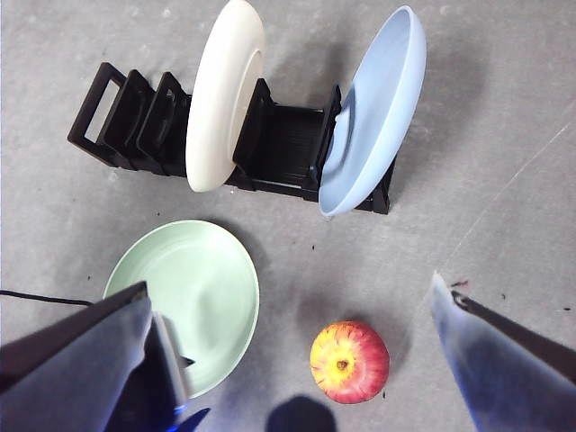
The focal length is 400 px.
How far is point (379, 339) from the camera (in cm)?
36.8
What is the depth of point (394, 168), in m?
0.460
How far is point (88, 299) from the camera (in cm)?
51.7
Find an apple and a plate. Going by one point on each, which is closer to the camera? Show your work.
Apple: pixel (348, 355), depth ~ 35.4 cm
Plate: pixel (199, 274), depth ~ 48.4 cm
Depths: 35.4 < 48.4
Closer to the camera: apple
